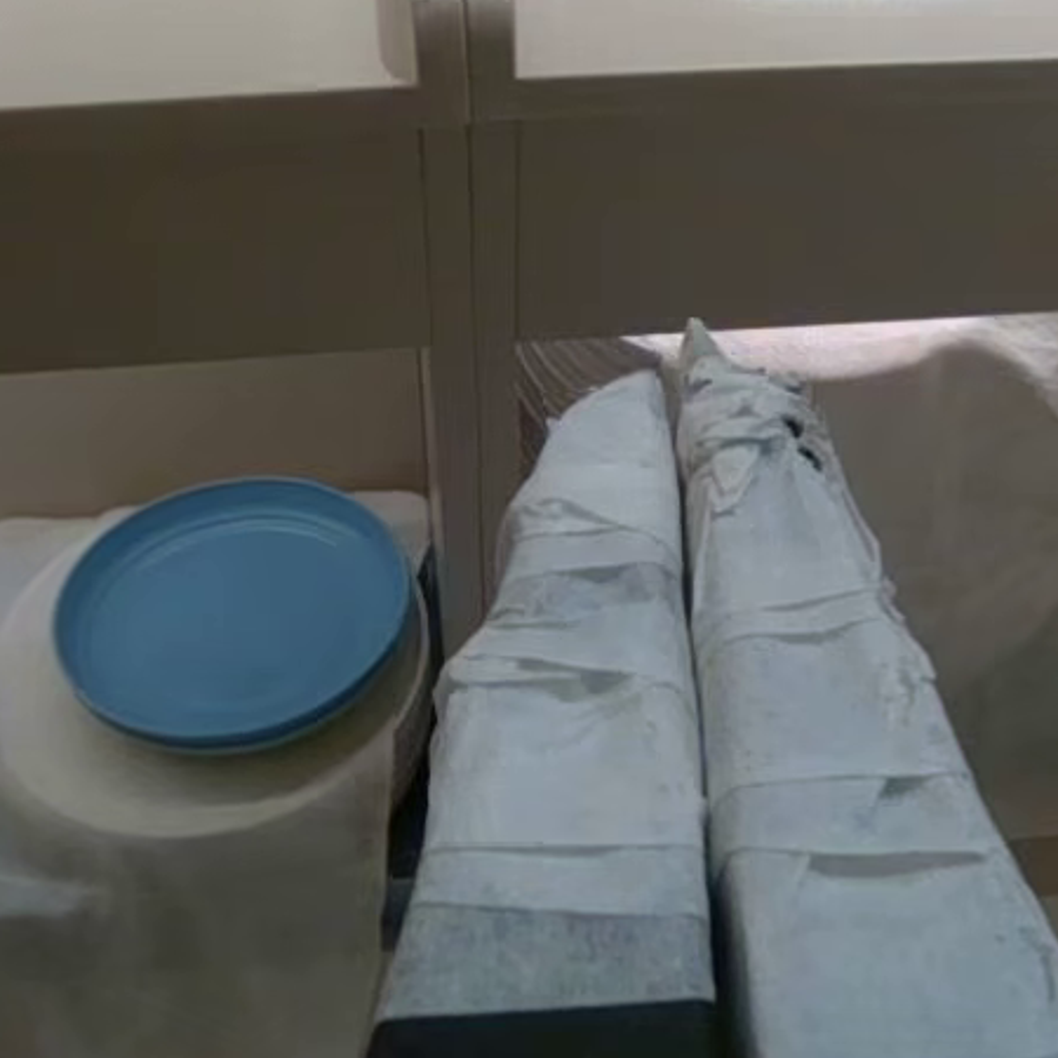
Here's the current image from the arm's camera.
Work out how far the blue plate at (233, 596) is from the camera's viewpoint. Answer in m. 0.845
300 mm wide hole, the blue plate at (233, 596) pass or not yes
